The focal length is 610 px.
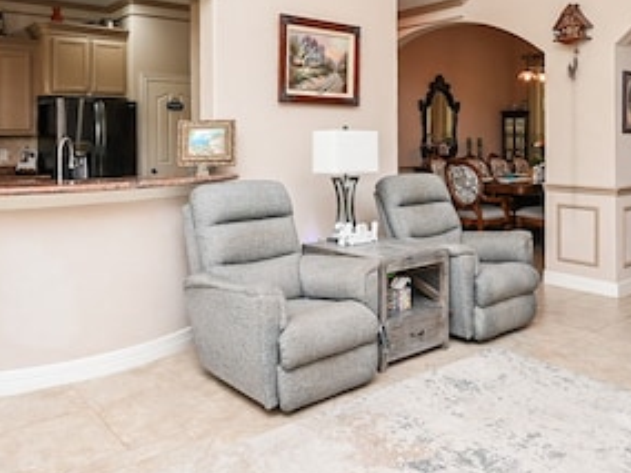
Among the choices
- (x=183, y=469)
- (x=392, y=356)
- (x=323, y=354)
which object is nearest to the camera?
(x=183, y=469)

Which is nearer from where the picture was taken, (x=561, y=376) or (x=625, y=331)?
(x=561, y=376)

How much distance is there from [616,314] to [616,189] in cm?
101

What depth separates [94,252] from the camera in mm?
3395

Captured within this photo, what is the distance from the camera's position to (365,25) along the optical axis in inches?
185

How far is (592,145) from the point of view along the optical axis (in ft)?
16.4

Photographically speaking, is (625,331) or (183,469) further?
(625,331)

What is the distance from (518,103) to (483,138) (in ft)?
3.36

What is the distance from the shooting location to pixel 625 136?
4.99 metres

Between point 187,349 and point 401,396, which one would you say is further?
point 187,349

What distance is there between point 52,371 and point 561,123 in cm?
433

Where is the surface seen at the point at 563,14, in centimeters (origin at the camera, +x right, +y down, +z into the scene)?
(206, -186, 486)

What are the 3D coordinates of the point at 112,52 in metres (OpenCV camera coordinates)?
(-2.25, -2.06, 6.40)

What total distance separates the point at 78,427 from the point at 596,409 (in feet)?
7.96

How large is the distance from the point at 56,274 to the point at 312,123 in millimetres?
2092

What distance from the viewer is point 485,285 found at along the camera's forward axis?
388 centimetres

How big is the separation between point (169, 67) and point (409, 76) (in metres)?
3.18

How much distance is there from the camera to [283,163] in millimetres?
4338

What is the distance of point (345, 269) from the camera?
342 cm

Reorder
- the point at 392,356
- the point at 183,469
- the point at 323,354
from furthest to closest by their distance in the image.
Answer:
the point at 392,356, the point at 323,354, the point at 183,469

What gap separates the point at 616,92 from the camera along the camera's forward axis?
4.79 metres

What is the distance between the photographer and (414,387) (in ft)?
10.9

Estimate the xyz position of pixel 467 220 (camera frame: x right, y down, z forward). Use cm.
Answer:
(164, -21, 667)
